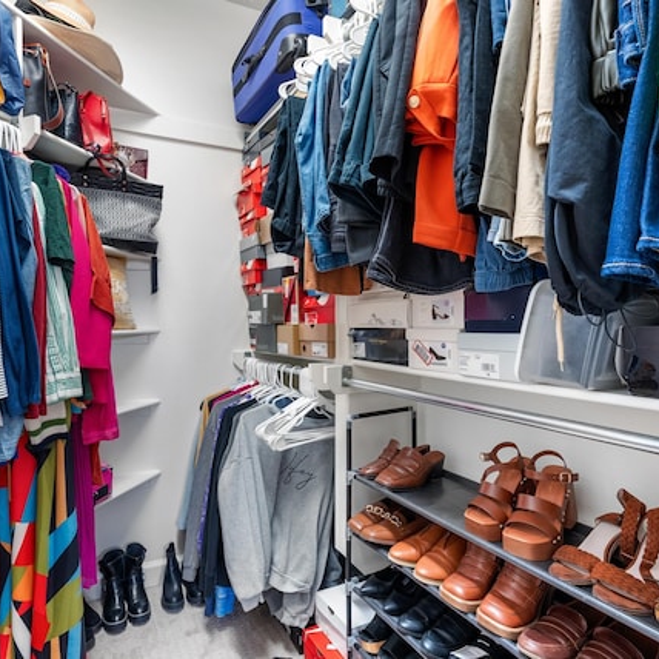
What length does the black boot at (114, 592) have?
0.27 m
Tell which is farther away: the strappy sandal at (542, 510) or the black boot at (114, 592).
The black boot
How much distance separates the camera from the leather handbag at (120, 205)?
1.66 m
